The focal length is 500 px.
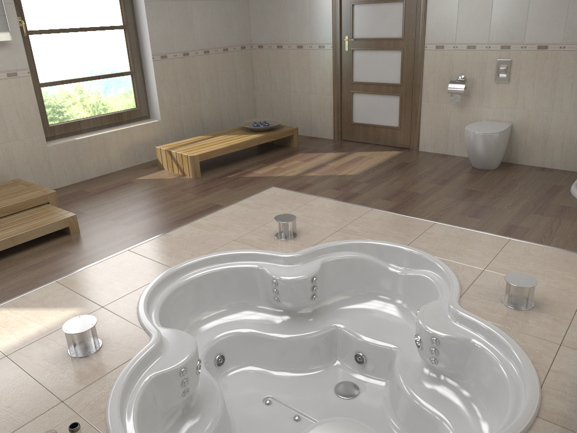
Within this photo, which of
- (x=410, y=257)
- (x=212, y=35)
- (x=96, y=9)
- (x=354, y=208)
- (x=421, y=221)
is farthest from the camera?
(x=212, y=35)

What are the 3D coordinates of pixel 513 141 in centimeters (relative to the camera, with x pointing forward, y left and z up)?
(464, -208, 69)

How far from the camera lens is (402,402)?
101 inches

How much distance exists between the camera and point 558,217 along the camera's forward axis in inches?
137

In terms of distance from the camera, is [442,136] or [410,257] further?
[442,136]

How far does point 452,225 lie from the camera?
3427 millimetres

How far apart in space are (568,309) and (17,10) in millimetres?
4595

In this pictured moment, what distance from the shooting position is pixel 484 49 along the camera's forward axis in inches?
179

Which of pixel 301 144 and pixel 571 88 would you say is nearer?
pixel 571 88

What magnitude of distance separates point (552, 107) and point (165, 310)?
144 inches

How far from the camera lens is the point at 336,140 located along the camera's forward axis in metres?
5.85

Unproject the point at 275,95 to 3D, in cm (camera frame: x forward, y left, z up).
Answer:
(622, 16, 151)

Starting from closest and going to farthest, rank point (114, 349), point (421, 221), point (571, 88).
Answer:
point (114, 349) → point (421, 221) → point (571, 88)

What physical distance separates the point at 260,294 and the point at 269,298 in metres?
0.09

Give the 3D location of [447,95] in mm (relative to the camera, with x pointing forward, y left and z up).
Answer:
(4877, -1554, 1185)

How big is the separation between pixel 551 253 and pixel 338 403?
1.55m

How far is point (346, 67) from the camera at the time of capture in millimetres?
5494

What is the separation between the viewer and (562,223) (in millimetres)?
3386

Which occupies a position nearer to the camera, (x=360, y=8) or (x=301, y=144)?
(x=360, y=8)

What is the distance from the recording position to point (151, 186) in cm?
455

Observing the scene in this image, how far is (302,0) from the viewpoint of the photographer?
555 cm

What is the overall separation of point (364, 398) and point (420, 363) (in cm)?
40

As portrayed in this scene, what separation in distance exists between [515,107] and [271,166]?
2.32 metres
